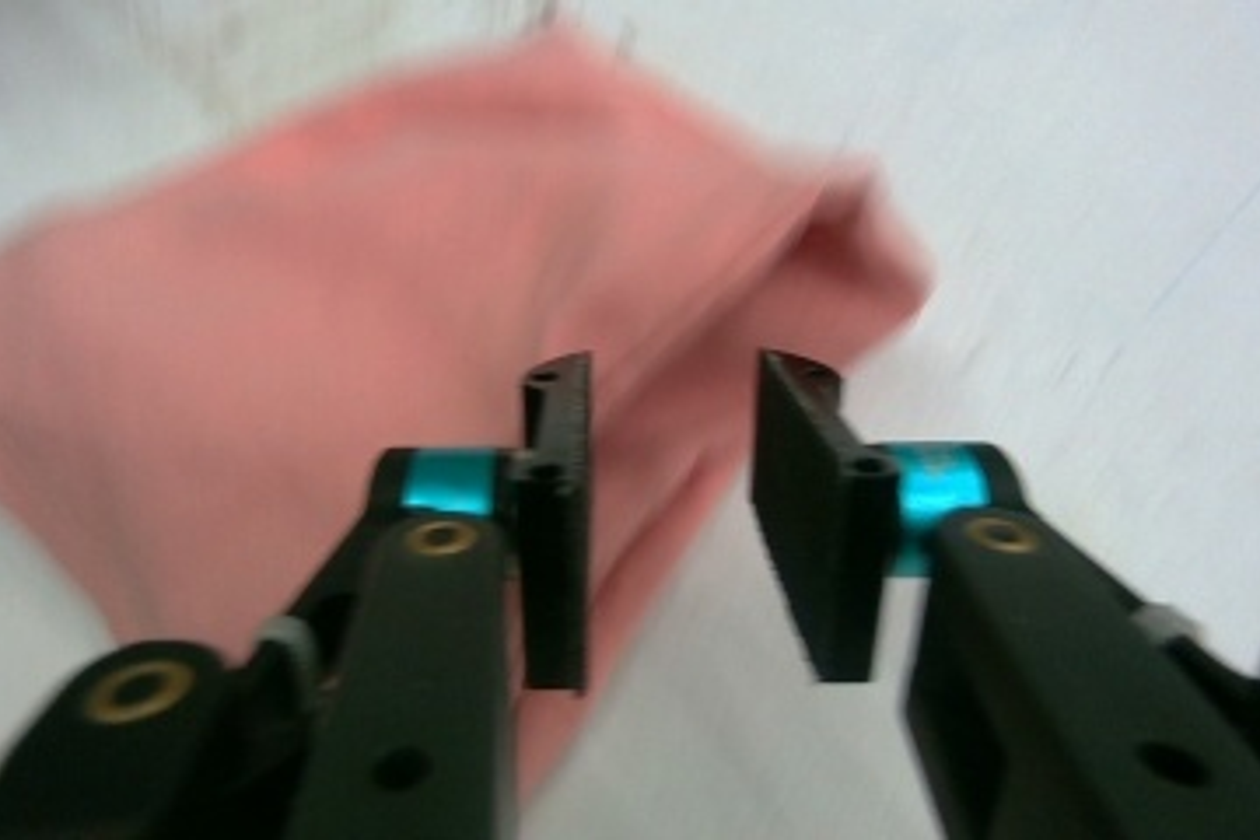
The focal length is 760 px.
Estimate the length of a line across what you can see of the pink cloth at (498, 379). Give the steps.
Actual size ≈ 19.9 cm
Edge pixels: (59, 558), (892, 220)
Apparent size = √((892 − 59)² + (558 − 220)²) = 899 px
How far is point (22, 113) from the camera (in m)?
0.236
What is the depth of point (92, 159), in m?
0.225
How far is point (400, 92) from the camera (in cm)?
20.4
